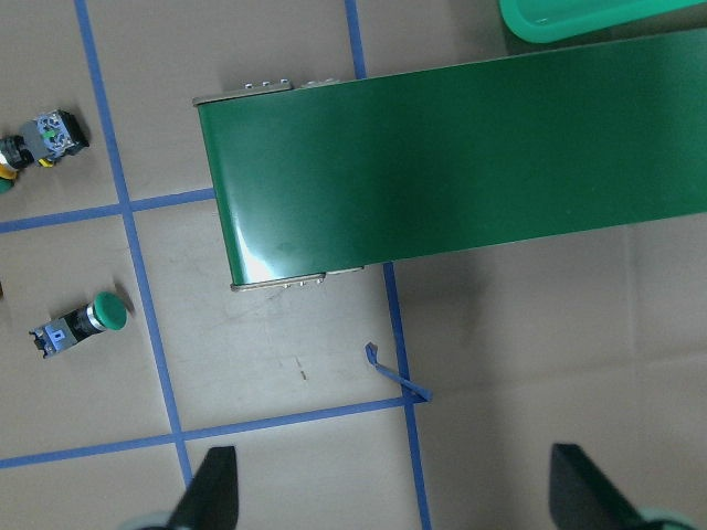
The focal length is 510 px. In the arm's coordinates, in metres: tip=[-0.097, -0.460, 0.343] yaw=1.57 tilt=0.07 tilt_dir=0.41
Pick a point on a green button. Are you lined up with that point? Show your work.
Green button: at (112, 314)
Where the gripper would land: (359, 265)
Offset right in the image: about -0.230 m
Offset up in the image: about -0.036 m
Image right, in the arm's axes = (cos(yaw), sin(yaw)) = (cos(1.57), sin(1.57)) = (0.001, 1.000)
Image up, in the arm's axes = (-sin(yaw), cos(yaw)) = (-1.000, 0.001)
Move = offset right * image right + offset up * image up = -0.230 * (0.001, 1.000) + (-0.036) * (-1.000, 0.001) = (0.036, -0.230) m
Goal = tip + move = (-0.097, -0.460) + (0.036, -0.230) = (-0.061, -0.690) m
Length of the move = sqrt(0.036^2 + (-0.230)^2) = 0.233 m
Lined up (within 0.02 m)? 0.233 >= 0.02, so no
